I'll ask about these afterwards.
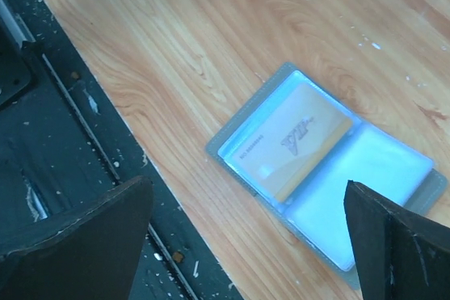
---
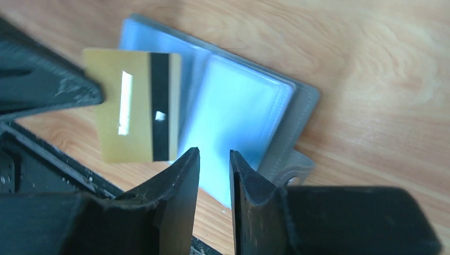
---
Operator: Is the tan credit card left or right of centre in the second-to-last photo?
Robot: right
